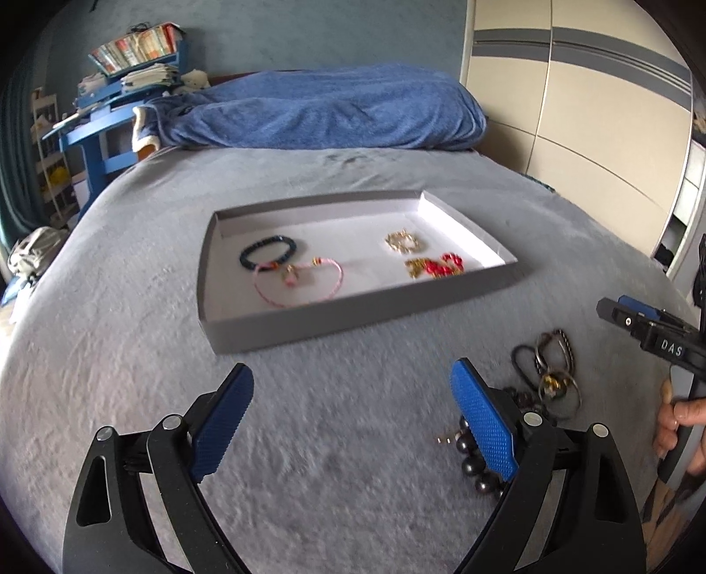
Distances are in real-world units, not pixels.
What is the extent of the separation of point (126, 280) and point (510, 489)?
1.175 ft

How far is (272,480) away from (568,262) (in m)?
0.474

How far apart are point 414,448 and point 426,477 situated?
0.021 m

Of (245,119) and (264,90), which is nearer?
(245,119)

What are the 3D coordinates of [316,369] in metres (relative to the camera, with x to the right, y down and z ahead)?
(-0.025, 0.053, 0.181)

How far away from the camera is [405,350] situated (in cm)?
20.0

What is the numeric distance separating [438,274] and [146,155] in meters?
1.041

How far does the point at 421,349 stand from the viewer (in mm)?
201

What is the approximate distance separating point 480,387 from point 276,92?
1.238m

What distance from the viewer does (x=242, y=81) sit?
88.6 cm

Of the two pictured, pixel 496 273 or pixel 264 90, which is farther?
pixel 264 90

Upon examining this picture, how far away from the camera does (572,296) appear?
0.269 meters

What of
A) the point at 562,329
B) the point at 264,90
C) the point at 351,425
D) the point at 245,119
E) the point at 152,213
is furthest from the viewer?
the point at 264,90

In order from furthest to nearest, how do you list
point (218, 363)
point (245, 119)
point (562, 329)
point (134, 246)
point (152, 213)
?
point (245, 119) → point (152, 213) → point (134, 246) → point (562, 329) → point (218, 363)

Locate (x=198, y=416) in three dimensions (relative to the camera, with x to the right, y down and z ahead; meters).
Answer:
(-0.049, 0.039, 0.069)

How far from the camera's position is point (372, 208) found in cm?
36.4

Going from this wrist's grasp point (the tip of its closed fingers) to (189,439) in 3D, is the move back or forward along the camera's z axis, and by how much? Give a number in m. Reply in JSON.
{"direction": "back", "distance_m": 0.070}

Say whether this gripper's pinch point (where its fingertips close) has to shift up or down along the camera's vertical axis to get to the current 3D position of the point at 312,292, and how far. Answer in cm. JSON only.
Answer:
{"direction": "up", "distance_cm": 3.4}

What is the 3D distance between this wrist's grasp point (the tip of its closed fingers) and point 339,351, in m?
0.066

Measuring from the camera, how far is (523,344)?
20.7cm

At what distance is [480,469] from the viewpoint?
11.9 centimetres

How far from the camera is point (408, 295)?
0.207 m

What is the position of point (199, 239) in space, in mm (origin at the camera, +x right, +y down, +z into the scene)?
(-199, -69, 309)

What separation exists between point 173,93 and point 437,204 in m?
1.643

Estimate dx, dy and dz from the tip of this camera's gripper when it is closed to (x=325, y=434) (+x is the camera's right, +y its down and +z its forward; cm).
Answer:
(-1.6, 5.0, 1.5)

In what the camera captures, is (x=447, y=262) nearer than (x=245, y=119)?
Yes

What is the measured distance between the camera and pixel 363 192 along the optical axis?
34.8 centimetres
